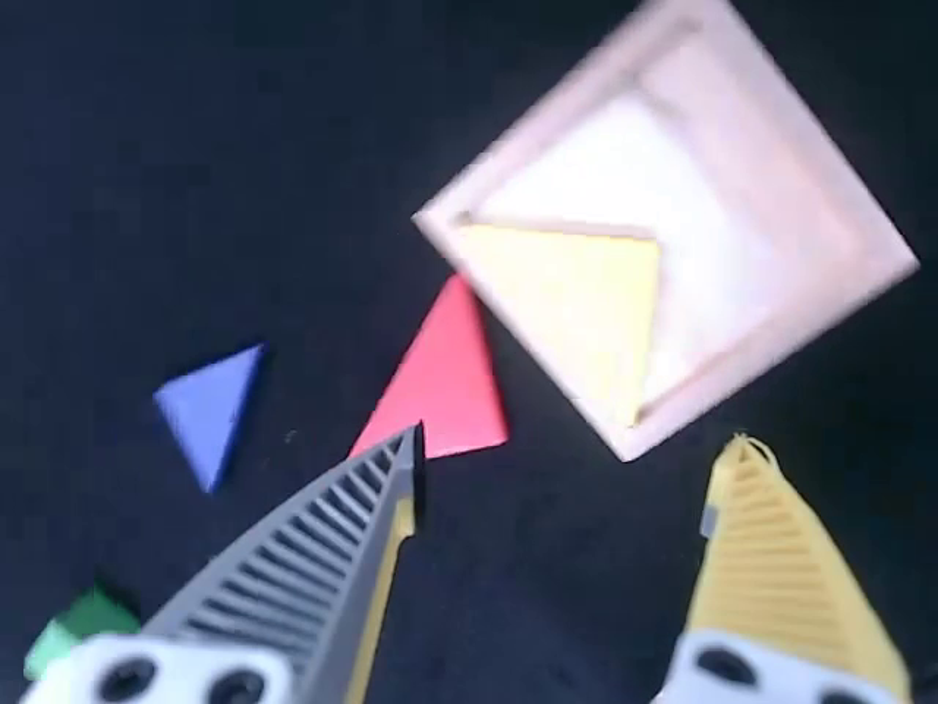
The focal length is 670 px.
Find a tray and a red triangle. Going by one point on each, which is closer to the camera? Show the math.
Tray: at (821, 198), depth ≈ 23.0 cm
Red triangle: at (441, 389), depth ≈ 25.6 cm
Compare the depths: 23.0 < 25.6
Answer: tray
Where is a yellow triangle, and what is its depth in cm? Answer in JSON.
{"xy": [579, 301], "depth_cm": 23.9}
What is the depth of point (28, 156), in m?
0.262
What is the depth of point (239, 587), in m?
0.086
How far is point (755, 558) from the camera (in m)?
0.090
